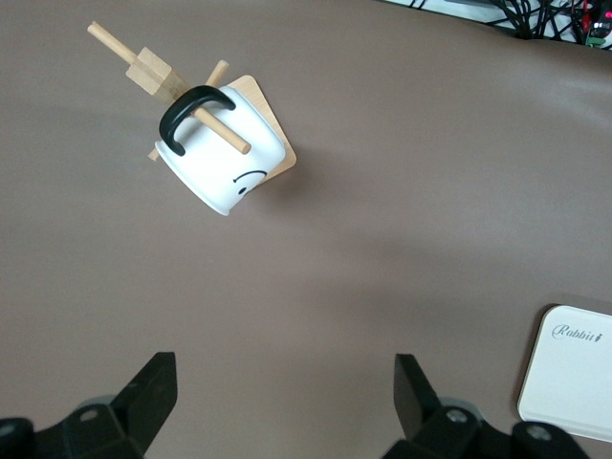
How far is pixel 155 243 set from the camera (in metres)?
0.62

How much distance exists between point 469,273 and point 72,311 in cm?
68.1

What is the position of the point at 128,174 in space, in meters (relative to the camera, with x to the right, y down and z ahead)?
(-0.297, -0.097, 0.608)

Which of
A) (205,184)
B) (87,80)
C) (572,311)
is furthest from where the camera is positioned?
(572,311)

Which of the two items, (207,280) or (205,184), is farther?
(207,280)

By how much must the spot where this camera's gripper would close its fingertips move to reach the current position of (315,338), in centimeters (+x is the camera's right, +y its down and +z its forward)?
(2.1, 11.9, 47.2)

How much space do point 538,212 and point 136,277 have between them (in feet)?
2.27

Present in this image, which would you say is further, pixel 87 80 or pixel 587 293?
pixel 587 293

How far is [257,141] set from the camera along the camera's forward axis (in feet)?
1.04

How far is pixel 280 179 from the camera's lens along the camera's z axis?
612 millimetres

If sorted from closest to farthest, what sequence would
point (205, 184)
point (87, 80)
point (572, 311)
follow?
point (205, 184) → point (87, 80) → point (572, 311)

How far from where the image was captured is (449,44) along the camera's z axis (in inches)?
23.62

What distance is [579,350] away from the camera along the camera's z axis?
2.109ft

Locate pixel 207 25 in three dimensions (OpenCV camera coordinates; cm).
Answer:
(-16.2, -33.3, 58.9)

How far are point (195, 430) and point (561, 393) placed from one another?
0.65m

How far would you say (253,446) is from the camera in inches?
25.59

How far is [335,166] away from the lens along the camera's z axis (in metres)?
0.61

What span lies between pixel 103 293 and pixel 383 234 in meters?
0.48

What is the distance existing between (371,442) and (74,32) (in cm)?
84.9

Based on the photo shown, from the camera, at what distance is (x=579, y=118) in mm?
615

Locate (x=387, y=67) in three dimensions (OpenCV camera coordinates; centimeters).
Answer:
(12.8, -27.0, 60.1)

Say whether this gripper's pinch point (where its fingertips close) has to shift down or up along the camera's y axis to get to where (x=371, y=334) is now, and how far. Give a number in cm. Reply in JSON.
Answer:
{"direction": "down", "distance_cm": 11.1}

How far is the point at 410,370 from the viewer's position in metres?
0.13

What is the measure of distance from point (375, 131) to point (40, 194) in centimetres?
56.3

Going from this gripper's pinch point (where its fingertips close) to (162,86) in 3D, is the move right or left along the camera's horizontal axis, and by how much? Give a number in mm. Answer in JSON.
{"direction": "left", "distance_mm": 99}

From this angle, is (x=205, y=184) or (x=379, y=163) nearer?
(x=205, y=184)

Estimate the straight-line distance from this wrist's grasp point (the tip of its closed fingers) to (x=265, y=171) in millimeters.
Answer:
213
